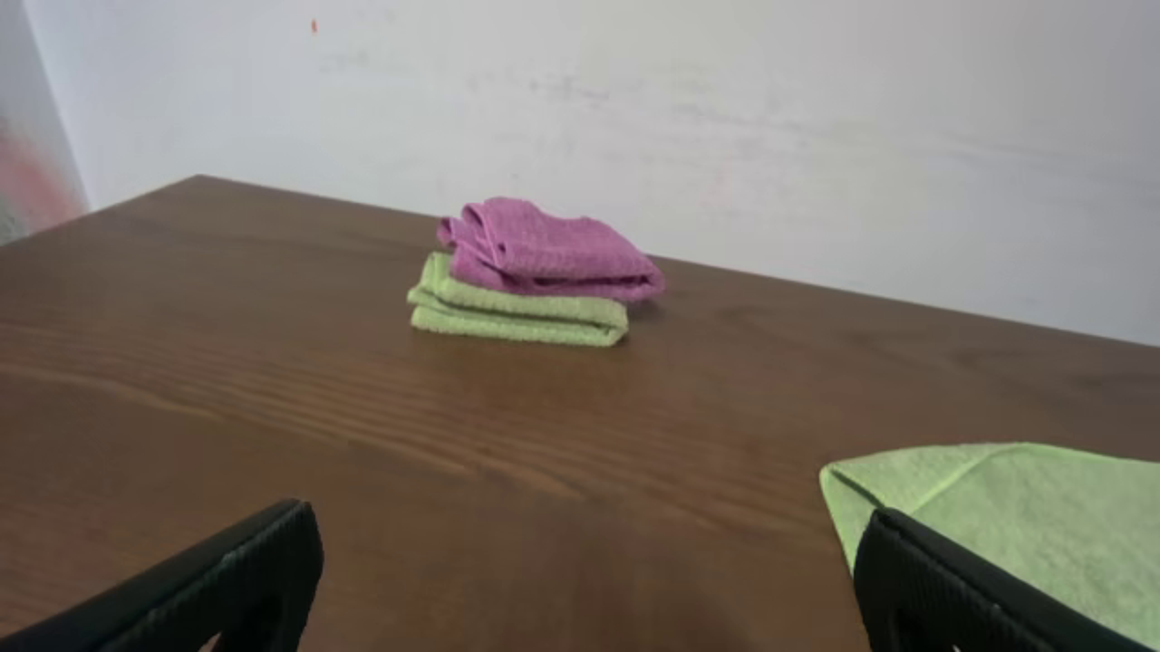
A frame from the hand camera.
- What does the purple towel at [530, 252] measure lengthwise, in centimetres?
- 16.8 centimetres
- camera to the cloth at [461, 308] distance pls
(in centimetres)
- 43.7 centimetres
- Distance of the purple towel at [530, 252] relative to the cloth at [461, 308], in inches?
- 2.7 inches
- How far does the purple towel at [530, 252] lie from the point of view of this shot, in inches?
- 16.6 inches
